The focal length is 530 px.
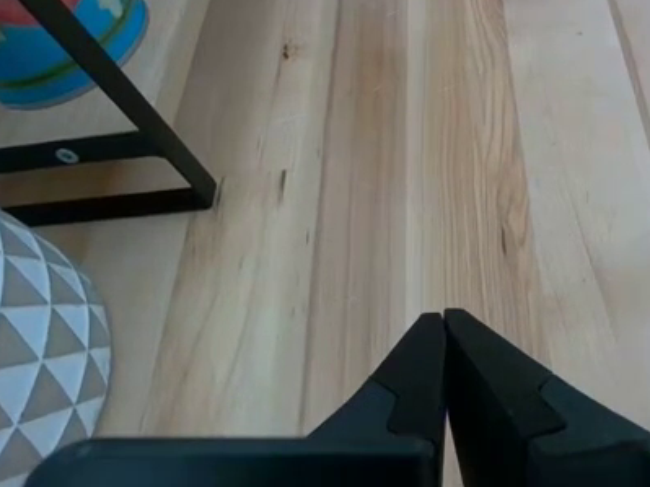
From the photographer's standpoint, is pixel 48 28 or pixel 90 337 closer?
pixel 48 28

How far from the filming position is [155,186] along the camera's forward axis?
8.79 inches

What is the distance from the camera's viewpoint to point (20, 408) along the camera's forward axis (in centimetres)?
15.3

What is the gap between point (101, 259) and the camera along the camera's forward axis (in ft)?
0.732

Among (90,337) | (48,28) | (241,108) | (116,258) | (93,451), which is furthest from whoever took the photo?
(241,108)

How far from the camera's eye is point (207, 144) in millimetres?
239

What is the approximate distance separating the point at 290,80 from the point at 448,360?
0.621 feet

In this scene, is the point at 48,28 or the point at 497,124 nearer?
the point at 48,28

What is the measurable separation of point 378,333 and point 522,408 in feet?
0.361

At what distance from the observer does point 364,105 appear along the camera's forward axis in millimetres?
224

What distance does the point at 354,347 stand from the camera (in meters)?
0.172

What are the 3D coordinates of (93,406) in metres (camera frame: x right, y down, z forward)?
(-0.074, 0.053, 0.181)

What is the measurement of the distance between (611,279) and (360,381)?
86 millimetres

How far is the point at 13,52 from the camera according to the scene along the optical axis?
0.182m

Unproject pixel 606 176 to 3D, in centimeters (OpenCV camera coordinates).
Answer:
(9.9, -2.3, 17.4)

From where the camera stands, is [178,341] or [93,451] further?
[178,341]

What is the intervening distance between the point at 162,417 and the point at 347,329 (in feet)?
0.221

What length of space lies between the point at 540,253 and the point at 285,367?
0.092 metres

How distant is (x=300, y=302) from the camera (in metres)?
0.187

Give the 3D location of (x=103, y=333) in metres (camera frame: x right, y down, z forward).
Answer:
(-0.077, 0.031, 0.195)

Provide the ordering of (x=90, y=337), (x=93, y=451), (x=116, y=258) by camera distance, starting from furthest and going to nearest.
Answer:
(x=116, y=258)
(x=90, y=337)
(x=93, y=451)

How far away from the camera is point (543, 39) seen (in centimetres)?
21.4

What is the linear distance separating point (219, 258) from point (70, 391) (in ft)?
0.213
